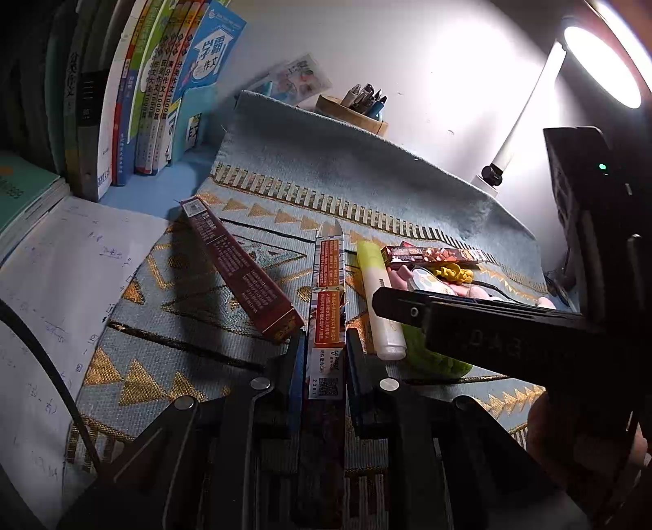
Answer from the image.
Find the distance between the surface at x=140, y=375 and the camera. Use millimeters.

96 millimeters.

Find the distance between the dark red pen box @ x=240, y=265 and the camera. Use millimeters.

136 millimeters.

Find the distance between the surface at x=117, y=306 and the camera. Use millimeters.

114 millimeters.

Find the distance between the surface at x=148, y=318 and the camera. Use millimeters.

120 millimeters.

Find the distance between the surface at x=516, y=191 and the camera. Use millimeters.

378 millimeters.

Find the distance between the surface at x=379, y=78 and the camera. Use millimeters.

273 millimeters.

